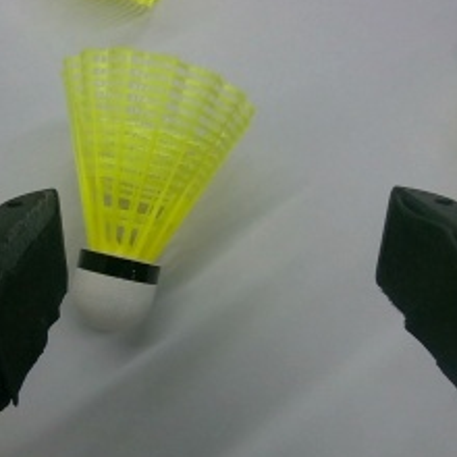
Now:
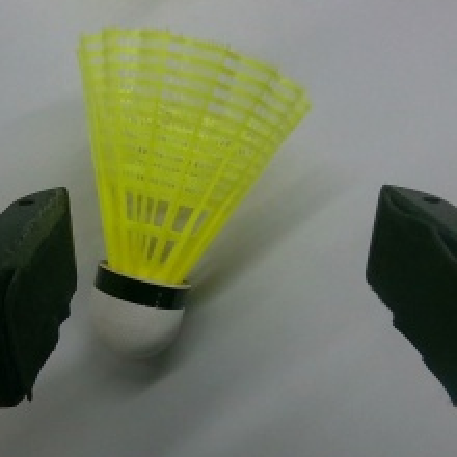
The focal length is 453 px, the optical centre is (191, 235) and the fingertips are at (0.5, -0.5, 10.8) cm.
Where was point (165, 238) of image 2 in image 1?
[136, 220]
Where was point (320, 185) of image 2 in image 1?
[275, 186]
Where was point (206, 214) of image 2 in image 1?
[170, 199]
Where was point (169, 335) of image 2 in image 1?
[144, 308]
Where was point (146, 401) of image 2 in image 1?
[124, 377]
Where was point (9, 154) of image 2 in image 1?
[5, 167]
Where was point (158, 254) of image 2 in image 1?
[131, 234]
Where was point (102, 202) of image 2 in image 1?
[83, 192]
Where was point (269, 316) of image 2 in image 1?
[233, 299]
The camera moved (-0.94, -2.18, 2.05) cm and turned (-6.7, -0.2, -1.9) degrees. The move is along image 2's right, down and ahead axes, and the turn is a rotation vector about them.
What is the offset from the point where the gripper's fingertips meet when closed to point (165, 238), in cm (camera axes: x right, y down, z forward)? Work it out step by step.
Same point in image 1: (136, 220)
Lens distortion: small
Corrected for the turn = (136, 220) rotated by (6.7, 0.2, 1.9) degrees = (138, 165)
Disparity in y = 165 - 238 = -73 px
Pixels from centre = 165 - 235 = -70 px
Depth = (focal length × move down - pixels from centre × move ahead) / disparity = (453 × (-2.18) - (-70) × 2.05) / (-73) = (-987.54 - (-143.5)) / (-73) = -844.04 / (-73) = 11.6 cm
Right of the camera = (x - centre x) × depth / focal length = (165 - 191) × 11.6 / 453 = -0.7 cm
Down from the camera = (y - centre y) × depth / focal length = (238 - 235) × 11.6 / 453 = 0.1 cm
From the fingertips = (right, down, depth) - fingertips = (-0.7, 0.1, 11.6) - (0.5, -0.5, 10.8) = (-1.2, 0.6, 0.8) cm
Between the fingers? maybe
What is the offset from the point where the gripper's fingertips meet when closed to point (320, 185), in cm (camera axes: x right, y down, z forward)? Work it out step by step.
Same point in image 1: (275, 186)
Lens distortion: small
Corrected for the turn = (275, 186) rotated by (6.7, 0.2, 1.9) degrees = (281, 134)
Disparity in y = 134 - 185 = -51 px
Pixels from centre = 134 - 235 = -101 px
Depth = (focal length × move down - pixels from centre × move ahead) / disparity = (453 × (-2.18) - (-101) × 2.05) / (-51) = (-987.54 - (-207.05)) / (-51) = -780.49 / (-51) = 15.3 cm
Right of the camera = (x - centre x) × depth / focal length = (320 - 191) × 15.3 / 453 = 4.4 cm
Down from the camera = (y - centre y) × depth / focal length = (185 - 235) × 15.3 / 453 = -1.7 cm
From the fingertips = (right, down, depth) - fingertips = (4.4, -1.7, 15.3) - (0.5, -0.5, 10.8) = (3.9, -1.2, 4.5) cm
Between the fingers? no
